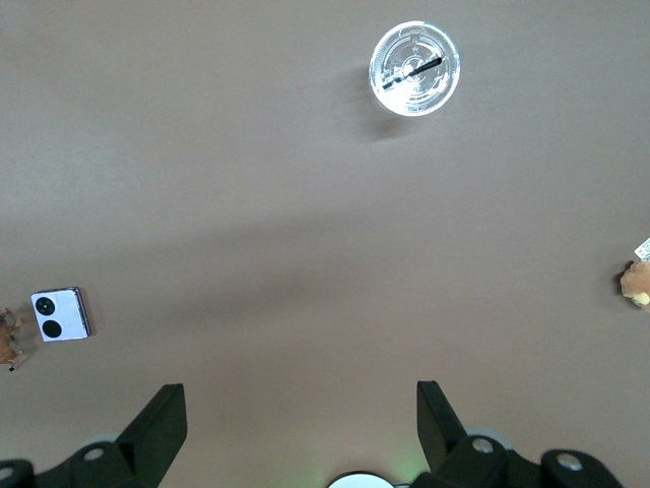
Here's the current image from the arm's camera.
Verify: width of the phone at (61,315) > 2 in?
yes
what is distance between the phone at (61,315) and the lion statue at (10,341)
4.5 in
